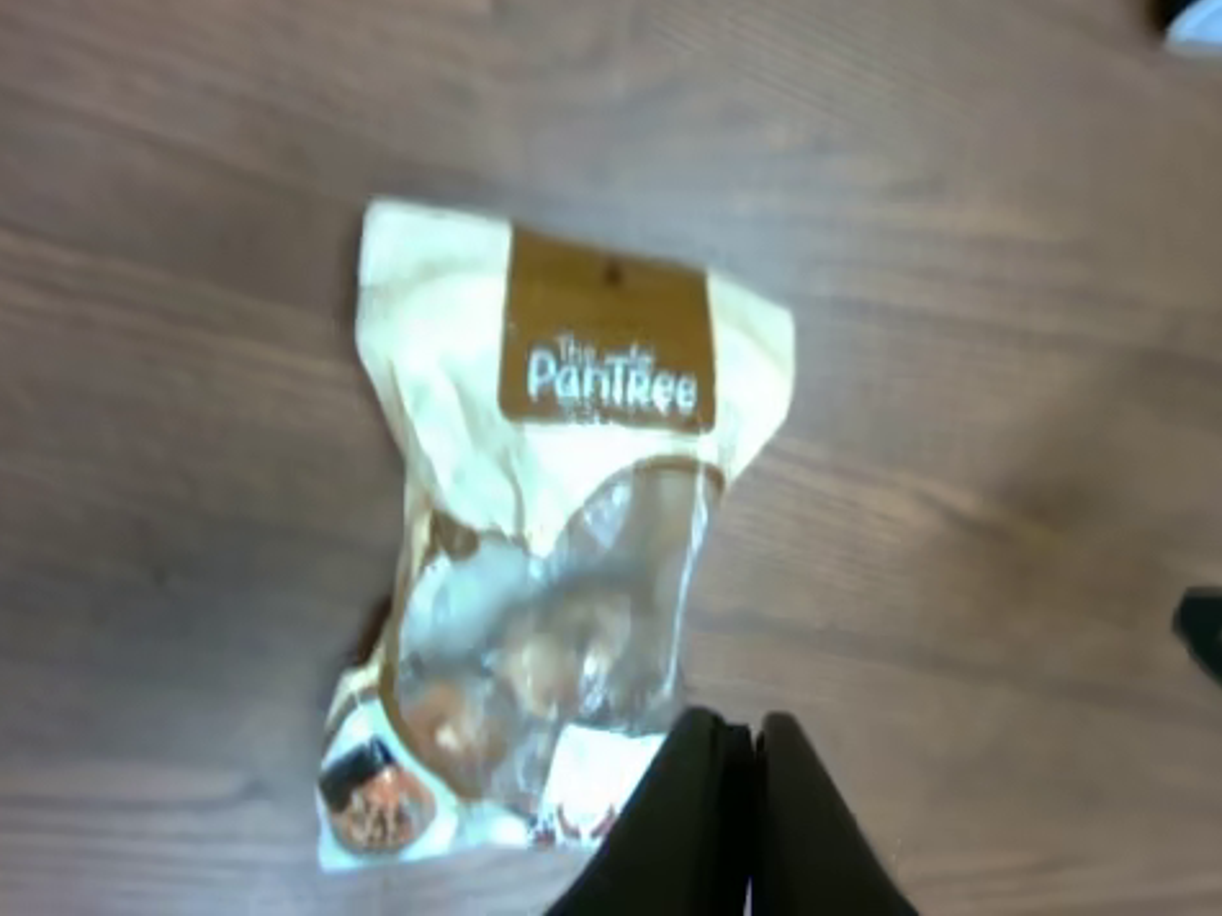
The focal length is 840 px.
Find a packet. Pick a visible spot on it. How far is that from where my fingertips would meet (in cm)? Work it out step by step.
Where the fingertips would meet: pixel (727, 751), depth ≈ 9.5 cm
Packet: pixel (582, 371), depth ≈ 26.3 cm
Ahead = object depth − fingertip depth = 26.3 − 9.5 = 16.8 cm
Right of the fingertips ≈ -4.7 cm
Down from the fingertips ≈ -6.0 cm
Distance = √(ahead² + right² + down²) = √(16.8² + (-4.7)² + (-6.0)²) = 18.4 cm
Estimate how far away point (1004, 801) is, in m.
0.393
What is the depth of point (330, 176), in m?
0.274
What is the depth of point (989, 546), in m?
0.372
